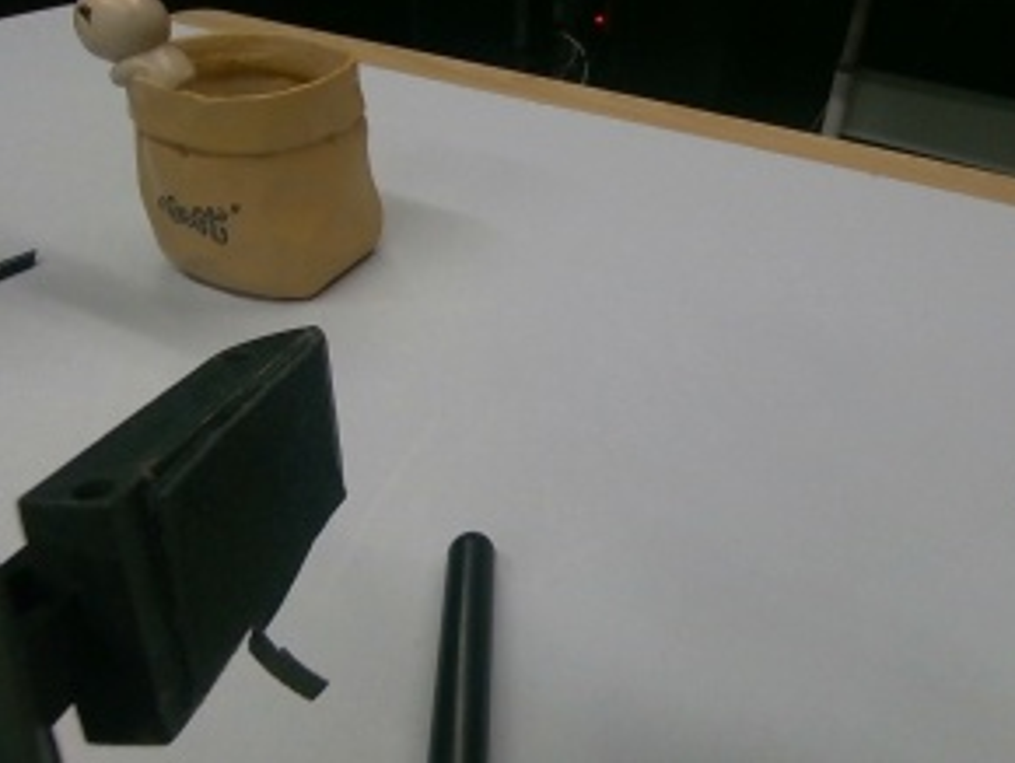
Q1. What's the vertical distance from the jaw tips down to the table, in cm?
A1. 9.0 cm

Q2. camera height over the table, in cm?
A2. 16.2 cm

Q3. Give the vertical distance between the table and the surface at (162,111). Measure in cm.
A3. 6.9 cm

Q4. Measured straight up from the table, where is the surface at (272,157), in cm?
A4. 5.6 cm

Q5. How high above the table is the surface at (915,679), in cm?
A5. 0.0 cm

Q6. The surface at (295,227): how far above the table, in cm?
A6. 3.0 cm

